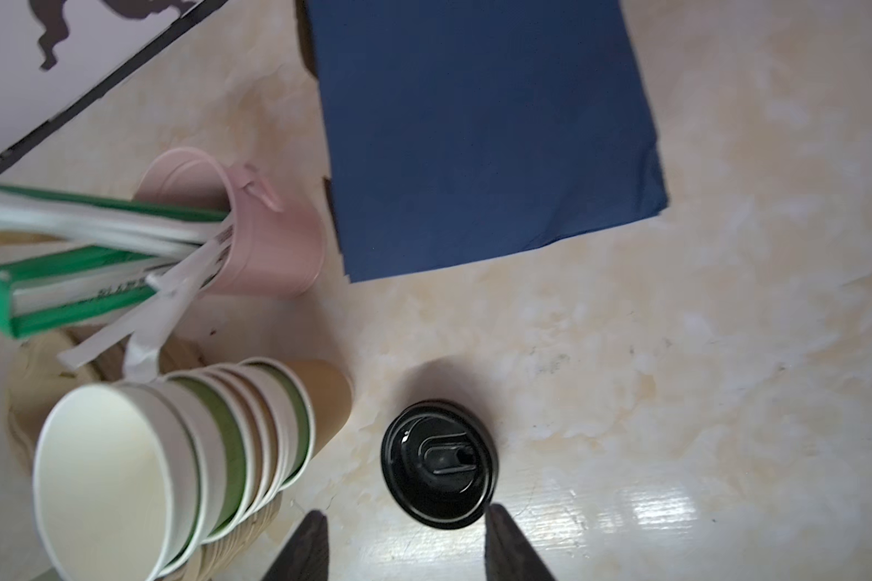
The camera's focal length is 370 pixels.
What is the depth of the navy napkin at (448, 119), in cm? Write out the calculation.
Actual size ~ 19.8 cm
Endpoints: (327, 141), (643, 85)
Size in pixels = sqrt((643 - 327)**2 + (141 - 85)**2) = 321 px
Depth = focal length * actual size / size in pixels = 370 * 19.8 / 321 = 22.8 cm
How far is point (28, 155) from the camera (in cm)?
47.5
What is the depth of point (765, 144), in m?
0.243
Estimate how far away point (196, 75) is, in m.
0.390
